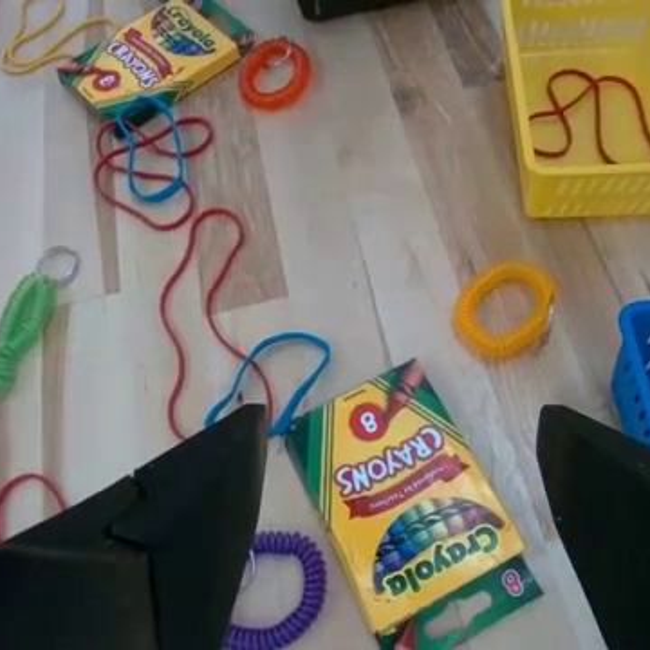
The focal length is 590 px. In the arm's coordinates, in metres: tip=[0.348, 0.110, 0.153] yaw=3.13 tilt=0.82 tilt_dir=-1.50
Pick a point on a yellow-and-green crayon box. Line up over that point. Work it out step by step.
Yellow-and-green crayon box: at (399, 497)
Going straight down, the gripper lands at: (403, 532)
Error right in the image ~ -0.001 m
Error up in the image ~ 0.014 m
Image right, in the arm's axes = (cos(yaw), sin(yaw)) = (cos(3.13), sin(3.13)) = (-1.000, 0.012)
Image up, in the arm's axes = (-sin(yaw), cos(yaw)) = (-0.012, -1.000)
Move = error right * image right + error up * image up = -0.001 * (-1.000, 0.012) + 0.014 * (-0.012, -1.000) = (0.001, -0.014) m
Target = tip + move = (0.348, 0.110) + (0.001, -0.014) = (0.349, 0.096) m
Length of the move = sqrt(0.001**2 + (-0.014)**2) = 0.014 m
Lined up to begin with (within 0.02 m)? 0.014 < 0.02, so yes
